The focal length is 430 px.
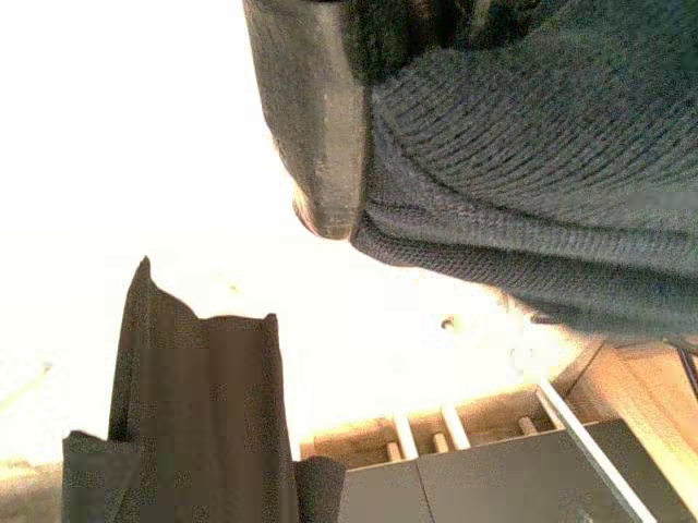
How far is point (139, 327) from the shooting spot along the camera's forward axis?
69.3 centimetres

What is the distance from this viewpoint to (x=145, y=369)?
25.11 inches

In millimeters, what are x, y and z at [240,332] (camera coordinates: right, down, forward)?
(-231, 135, 935)

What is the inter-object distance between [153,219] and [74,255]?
0.181m

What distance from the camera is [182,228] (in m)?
0.864

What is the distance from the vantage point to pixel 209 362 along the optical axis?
82.0 cm

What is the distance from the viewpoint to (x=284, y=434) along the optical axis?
789mm

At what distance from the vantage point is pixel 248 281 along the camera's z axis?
3.192 ft

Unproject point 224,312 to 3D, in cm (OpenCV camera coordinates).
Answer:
(-29.0, 9.8, 101.7)

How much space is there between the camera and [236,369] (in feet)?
2.782

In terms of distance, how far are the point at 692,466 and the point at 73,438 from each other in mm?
1495

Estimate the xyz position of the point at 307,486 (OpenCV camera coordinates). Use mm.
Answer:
(-73, 389, 775)

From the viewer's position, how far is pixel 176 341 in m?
0.768

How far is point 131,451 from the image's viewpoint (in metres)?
0.512

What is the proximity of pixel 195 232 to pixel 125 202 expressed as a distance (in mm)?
137

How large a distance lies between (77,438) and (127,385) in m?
0.107
